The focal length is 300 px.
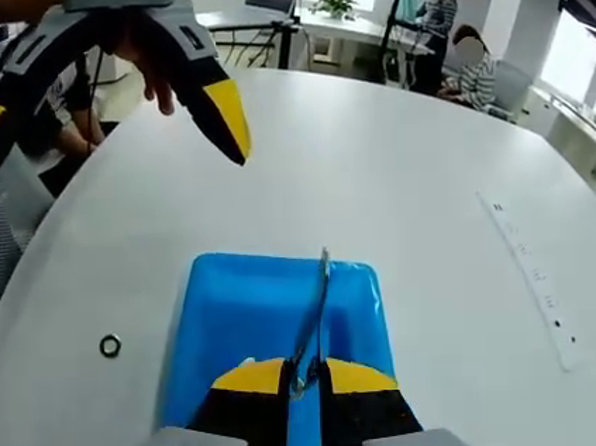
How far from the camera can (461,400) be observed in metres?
0.179

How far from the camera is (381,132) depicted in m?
0.482

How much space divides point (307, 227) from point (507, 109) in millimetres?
2326

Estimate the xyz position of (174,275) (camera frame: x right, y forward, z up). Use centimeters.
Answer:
(-10.6, 23.6, -4.4)

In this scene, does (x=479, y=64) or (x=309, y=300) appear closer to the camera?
(x=309, y=300)

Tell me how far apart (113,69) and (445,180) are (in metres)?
3.505

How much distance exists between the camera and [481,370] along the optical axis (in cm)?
19.8

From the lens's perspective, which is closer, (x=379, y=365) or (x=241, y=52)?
(x=379, y=365)

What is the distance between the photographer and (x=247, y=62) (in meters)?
2.963

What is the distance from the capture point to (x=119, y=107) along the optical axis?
2.087m

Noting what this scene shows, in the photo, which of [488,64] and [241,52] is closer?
[488,64]

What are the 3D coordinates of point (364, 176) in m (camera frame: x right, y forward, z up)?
(0.086, 0.377, 0.061)

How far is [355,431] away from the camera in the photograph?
6.1 centimetres

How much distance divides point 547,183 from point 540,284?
1.217ft

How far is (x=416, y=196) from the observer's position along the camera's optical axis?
0.362 metres

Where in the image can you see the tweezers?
(323, 289)

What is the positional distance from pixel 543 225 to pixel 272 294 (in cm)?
44.8

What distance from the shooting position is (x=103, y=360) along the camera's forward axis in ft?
0.556
